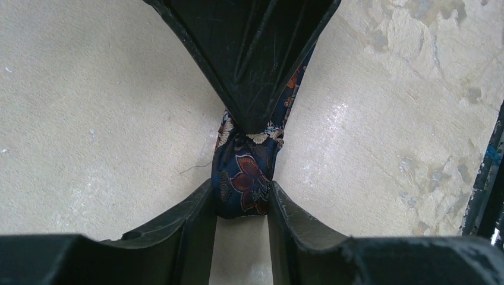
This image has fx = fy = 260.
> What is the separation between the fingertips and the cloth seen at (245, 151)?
2.8 cm
